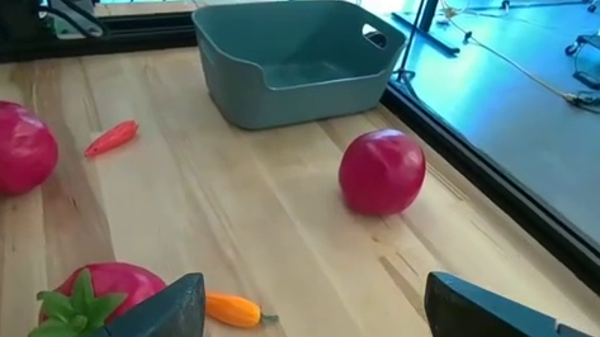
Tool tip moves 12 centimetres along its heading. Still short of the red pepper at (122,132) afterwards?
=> Yes
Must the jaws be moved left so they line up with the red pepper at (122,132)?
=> Yes
